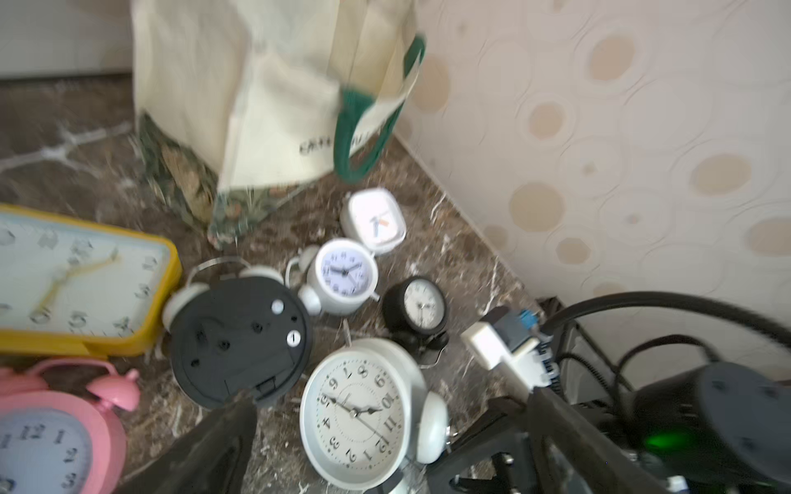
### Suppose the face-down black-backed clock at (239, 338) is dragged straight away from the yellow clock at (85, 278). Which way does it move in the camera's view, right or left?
right

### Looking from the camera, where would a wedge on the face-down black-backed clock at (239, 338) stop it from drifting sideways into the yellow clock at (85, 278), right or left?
left

